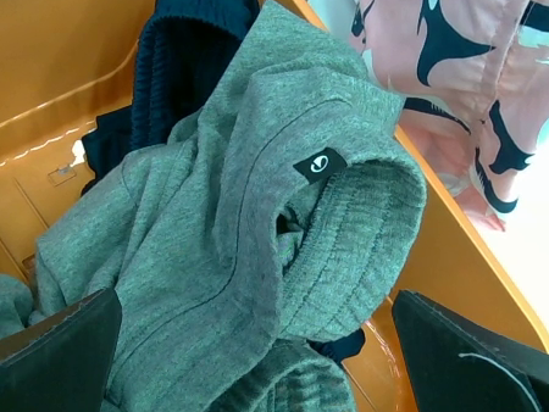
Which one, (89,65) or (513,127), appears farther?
(89,65)

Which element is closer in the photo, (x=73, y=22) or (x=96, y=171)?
(x=73, y=22)

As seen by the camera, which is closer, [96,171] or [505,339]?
[505,339]

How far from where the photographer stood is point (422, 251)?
1.021 feet

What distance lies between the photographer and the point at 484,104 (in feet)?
0.849

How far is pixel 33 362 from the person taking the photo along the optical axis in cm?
9.1

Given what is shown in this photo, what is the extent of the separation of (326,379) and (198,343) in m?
0.074

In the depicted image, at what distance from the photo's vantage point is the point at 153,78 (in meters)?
0.279

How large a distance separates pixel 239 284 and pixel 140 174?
0.082 meters

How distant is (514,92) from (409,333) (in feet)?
0.509

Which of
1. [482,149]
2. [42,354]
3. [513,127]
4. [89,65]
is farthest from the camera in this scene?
[89,65]

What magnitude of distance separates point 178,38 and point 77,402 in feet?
0.734

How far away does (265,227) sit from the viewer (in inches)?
7.56

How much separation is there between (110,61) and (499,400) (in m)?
0.336

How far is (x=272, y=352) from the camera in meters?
0.228

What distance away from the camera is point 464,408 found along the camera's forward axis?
0.101 meters

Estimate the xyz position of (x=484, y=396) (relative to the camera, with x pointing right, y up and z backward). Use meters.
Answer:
(0.041, -0.038, -0.091)

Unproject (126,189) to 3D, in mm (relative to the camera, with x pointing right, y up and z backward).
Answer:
(-78, 8, -249)

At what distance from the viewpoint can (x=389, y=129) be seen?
0.264 m

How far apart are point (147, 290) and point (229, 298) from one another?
0.042m

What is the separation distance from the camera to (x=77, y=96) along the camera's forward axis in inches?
13.99

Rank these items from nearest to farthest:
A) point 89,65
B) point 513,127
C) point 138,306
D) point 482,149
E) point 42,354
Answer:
point 42,354, point 138,306, point 513,127, point 482,149, point 89,65

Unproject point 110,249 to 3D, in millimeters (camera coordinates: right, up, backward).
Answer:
(-87, -23, -250)
